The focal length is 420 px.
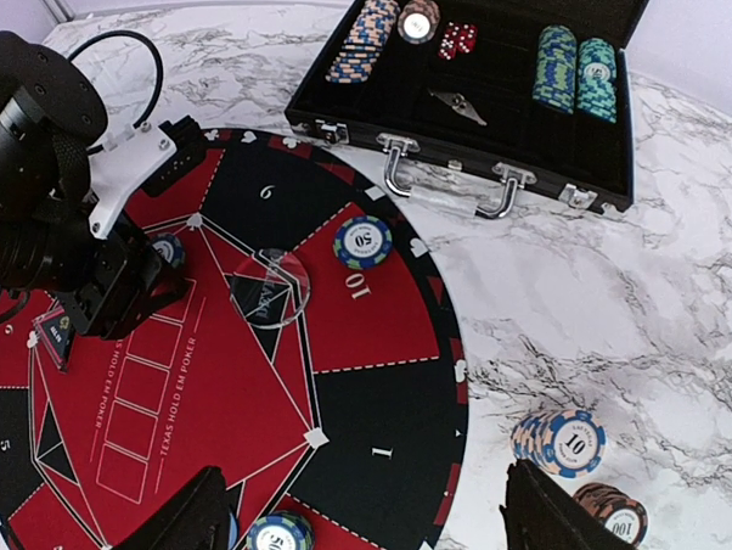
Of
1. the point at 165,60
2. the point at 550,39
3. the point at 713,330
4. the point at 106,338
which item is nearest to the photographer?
the point at 106,338

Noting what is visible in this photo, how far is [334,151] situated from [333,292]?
130mm

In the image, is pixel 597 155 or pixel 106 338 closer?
pixel 106 338

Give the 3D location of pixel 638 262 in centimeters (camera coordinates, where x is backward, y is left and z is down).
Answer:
(-30.0, -22.7, -1.1)

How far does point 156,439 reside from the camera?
274 mm

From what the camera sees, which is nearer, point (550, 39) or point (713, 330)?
point (713, 330)

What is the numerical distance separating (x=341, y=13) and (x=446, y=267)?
1.105 ft

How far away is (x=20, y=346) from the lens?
1.011 ft

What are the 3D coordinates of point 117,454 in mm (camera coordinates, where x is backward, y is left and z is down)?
(-270, 196, 141)

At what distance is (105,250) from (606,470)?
14.35 inches

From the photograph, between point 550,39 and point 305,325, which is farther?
point 550,39

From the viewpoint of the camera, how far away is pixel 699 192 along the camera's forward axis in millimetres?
319

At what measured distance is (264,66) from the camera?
0.405 m

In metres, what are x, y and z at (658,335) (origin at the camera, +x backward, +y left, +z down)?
(-0.277, -0.233, 0.048)

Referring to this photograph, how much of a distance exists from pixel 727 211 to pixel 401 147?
0.338 meters

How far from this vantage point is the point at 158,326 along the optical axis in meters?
0.306

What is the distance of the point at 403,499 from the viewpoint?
0.251 m

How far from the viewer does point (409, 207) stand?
32.9 centimetres

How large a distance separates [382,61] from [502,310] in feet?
0.842

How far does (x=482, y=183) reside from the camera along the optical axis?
333 mm

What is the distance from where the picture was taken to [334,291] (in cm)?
30.6

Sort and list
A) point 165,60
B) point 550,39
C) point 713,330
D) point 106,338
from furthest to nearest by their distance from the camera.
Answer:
1. point 165,60
2. point 550,39
3. point 713,330
4. point 106,338

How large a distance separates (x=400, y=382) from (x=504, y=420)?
0.077 m
